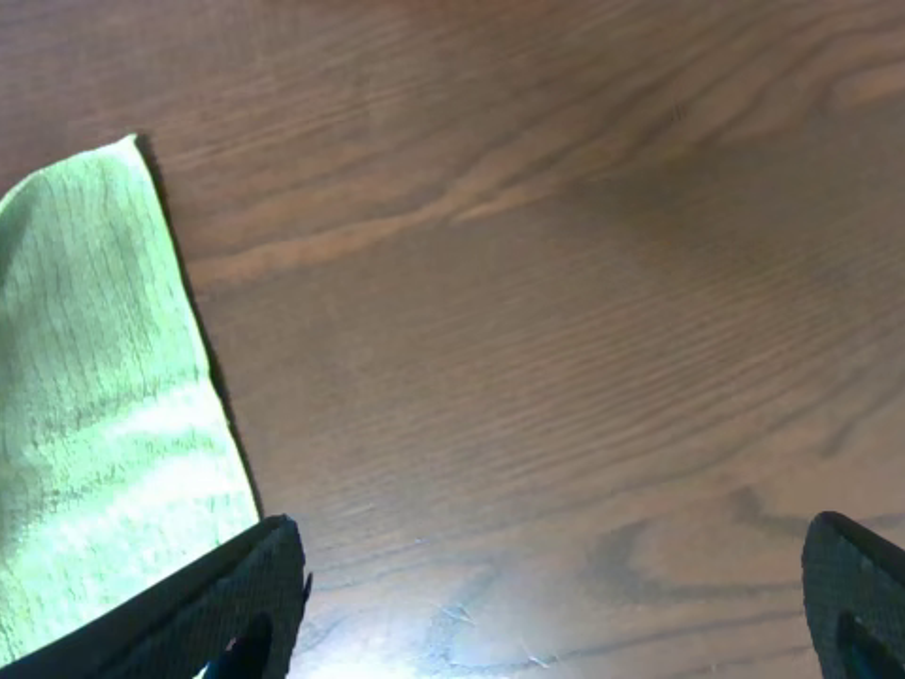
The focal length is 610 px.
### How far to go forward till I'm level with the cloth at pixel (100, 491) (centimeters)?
17.9

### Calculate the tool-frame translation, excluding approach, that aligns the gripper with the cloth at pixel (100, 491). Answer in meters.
left by 0.231, down by 0.132

